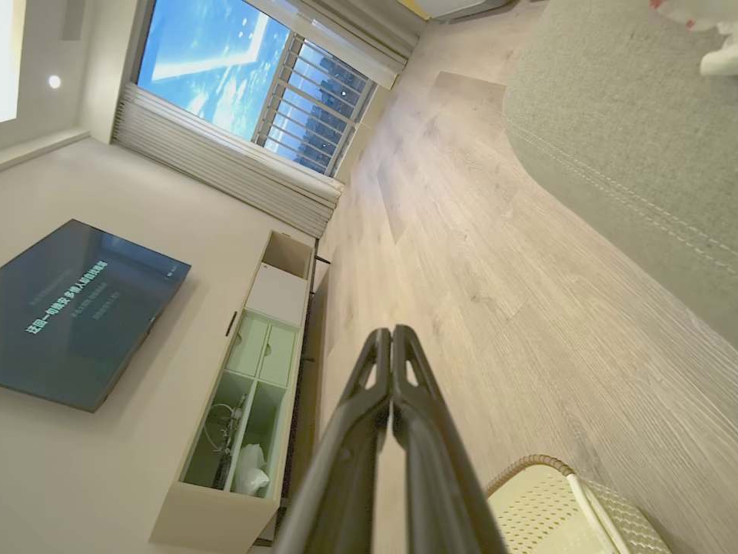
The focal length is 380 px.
Q1. I'd like to know which is nearer the camera: the surface at column 640, row 198 or the surface at column 334, row 315.
A) the surface at column 640, row 198 B) the surface at column 334, row 315
A1. A

Q2. For this photo, is the surface at column 274, row 503 or the surface at column 394, row 22 closer to the camera?
A) the surface at column 394, row 22 B) the surface at column 274, row 503
A2. B

Q3. Determine whether the surface at column 188, row 138 or the surface at column 70, row 263 is closer to the camera.
A) the surface at column 188, row 138 B) the surface at column 70, row 263
A3. B

Q4. Camera-to-surface at column 45, row 380 range?
A) 152 centimetres B) 46 centimetres C) 83 centimetres D) 25 centimetres
A4. A

Q5. What is the Euclidean distance between the surface at column 188, row 138 and the surface at column 45, row 380?
A) 263 centimetres B) 439 centimetres
A5. A

Q6. How far apart, point to point, are the surface at column 334, row 315 and the surface at column 640, row 198?
A) 363 centimetres B) 202 centimetres
A6. B

Q7. Estimate the real-world distance between the surface at column 70, row 263 and the surface at column 394, row 22.
A) 206 centimetres B) 290 centimetres
A7. B

